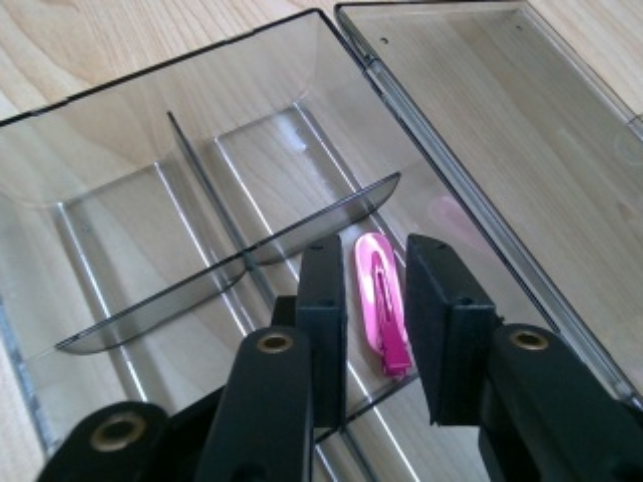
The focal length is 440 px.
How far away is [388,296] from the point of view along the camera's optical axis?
0.502 feet

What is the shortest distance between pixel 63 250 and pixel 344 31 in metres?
0.127

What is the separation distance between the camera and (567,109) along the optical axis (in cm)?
19.9

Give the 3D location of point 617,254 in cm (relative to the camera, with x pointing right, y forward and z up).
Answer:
(12.2, 17.4, -0.5)

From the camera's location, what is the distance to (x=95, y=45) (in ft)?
0.644

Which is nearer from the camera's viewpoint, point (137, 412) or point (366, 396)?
point (137, 412)

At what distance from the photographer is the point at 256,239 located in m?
0.166

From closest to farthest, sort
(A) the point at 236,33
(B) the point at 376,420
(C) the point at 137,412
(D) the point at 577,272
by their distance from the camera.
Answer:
(C) the point at 137,412
(B) the point at 376,420
(D) the point at 577,272
(A) the point at 236,33

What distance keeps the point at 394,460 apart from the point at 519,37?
202 millimetres

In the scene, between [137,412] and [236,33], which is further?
[236,33]

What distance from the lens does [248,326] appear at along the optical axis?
0.154 m

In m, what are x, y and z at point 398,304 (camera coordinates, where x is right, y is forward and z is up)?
(0.027, 0.153, -0.022)

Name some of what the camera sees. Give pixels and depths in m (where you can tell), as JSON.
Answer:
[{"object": "clear organizer box", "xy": [111, 189]}, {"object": "pink clip", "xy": [380, 310], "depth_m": 0.151}]

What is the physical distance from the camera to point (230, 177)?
17.5 centimetres

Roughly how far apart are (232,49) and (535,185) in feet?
0.437

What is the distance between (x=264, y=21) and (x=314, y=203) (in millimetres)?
99

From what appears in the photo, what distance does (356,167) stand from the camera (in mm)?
179

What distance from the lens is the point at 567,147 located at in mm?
191
